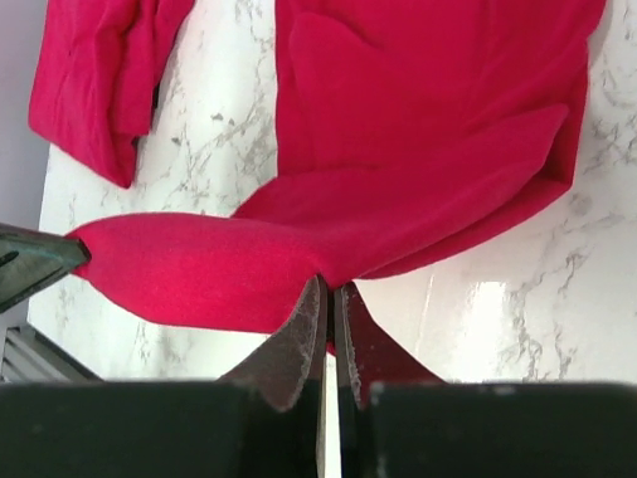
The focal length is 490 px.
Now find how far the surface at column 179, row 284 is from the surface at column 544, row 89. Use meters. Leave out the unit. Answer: 0.221
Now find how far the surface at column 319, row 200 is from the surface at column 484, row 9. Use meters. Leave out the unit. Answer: 0.160
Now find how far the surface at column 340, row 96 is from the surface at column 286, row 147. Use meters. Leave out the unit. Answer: 0.064
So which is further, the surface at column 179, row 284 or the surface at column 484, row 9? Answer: surface at column 484, row 9
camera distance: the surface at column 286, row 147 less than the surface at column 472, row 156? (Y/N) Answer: N.
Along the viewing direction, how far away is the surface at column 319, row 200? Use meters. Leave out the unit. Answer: 0.343
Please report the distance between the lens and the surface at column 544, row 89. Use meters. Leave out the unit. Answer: 0.269
